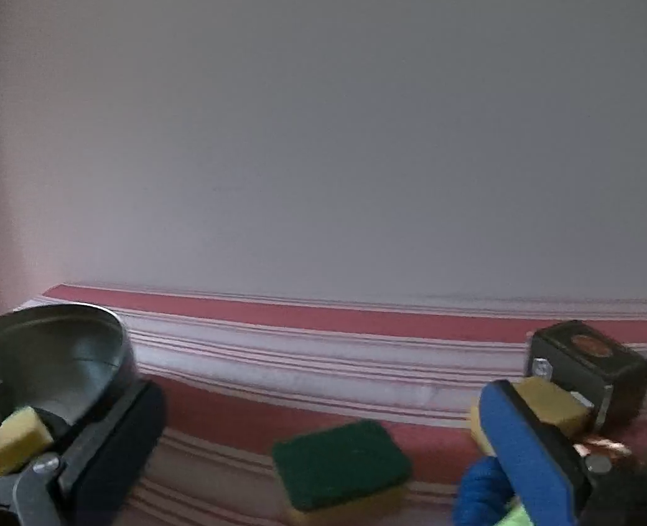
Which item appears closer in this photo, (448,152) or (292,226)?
(448,152)

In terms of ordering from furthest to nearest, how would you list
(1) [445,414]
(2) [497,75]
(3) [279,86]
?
(3) [279,86] → (2) [497,75] → (1) [445,414]

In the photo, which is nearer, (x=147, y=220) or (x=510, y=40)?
(x=510, y=40)

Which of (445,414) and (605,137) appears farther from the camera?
(605,137)

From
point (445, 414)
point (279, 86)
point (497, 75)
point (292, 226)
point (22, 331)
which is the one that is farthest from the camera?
point (292, 226)

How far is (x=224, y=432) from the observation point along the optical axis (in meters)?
0.243

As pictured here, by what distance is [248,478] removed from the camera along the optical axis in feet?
0.663

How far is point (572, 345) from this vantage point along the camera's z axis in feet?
0.729

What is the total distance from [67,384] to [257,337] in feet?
0.641

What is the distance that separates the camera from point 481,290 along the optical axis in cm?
41.3

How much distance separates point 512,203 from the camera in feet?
1.224

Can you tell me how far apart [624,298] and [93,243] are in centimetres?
75.8

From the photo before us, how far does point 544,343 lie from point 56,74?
2.333 feet

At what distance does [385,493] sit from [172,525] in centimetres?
11.8

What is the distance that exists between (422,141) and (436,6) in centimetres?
15.1

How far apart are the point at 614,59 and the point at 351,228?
1.223 ft

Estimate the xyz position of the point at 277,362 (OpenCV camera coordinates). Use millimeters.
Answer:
(-40, 87, 329)

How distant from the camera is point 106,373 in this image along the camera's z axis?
28.8 cm

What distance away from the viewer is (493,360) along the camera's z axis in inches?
11.81

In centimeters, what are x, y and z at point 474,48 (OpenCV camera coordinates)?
(15.4, -22.1, 32.8)

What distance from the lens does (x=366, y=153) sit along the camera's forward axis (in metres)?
0.394

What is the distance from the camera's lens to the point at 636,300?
36.4 cm

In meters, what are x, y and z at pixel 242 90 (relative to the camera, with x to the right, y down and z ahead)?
(-0.091, -0.195, 0.398)
